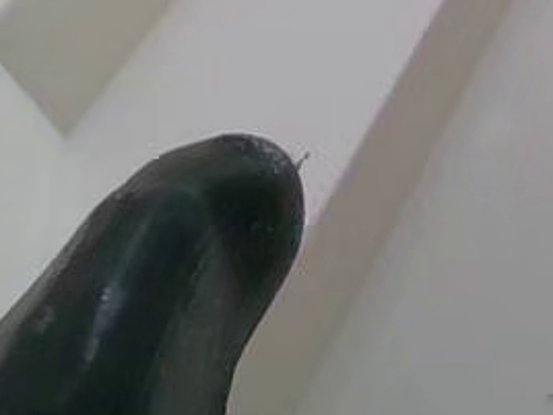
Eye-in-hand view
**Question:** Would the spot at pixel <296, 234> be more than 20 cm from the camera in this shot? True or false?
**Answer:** False

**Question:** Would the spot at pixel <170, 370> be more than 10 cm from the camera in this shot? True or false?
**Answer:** False

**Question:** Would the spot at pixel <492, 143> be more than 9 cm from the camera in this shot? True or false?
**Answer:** True

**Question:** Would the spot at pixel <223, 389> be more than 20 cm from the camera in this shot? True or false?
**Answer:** False

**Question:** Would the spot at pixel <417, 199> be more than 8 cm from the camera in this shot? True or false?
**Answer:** True

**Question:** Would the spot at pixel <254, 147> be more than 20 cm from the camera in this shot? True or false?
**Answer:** False

